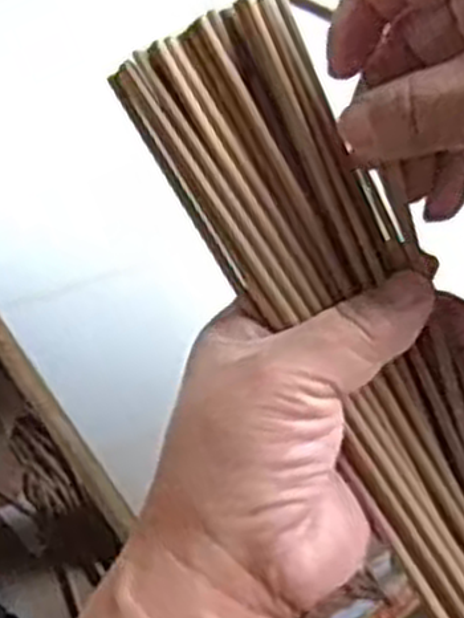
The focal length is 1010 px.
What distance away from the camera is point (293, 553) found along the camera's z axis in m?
0.281

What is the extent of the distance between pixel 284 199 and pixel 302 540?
0.099 meters

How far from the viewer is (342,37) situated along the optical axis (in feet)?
0.970

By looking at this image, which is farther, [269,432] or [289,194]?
[289,194]

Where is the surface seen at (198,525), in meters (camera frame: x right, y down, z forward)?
(-0.009, 0.058, 0.273)

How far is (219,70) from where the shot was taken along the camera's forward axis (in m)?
0.306

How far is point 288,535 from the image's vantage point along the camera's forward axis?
0.279m

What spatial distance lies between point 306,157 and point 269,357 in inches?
2.56

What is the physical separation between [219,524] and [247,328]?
6.1 cm

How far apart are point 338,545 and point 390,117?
0.120 m

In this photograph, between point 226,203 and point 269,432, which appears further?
point 226,203

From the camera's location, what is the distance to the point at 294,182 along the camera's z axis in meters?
0.306

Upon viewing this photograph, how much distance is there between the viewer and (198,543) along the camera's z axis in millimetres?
274

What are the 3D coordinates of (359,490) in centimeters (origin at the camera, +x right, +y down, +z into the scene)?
(3.7, 5.3, 30.0)

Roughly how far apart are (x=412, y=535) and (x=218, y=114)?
5.36 inches

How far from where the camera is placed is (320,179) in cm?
30.7

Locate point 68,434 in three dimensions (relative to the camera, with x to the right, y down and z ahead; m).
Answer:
(-0.061, 0.046, 0.370)

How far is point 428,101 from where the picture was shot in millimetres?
270

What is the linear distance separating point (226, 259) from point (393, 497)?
0.279ft

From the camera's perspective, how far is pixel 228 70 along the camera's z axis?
30.6 cm
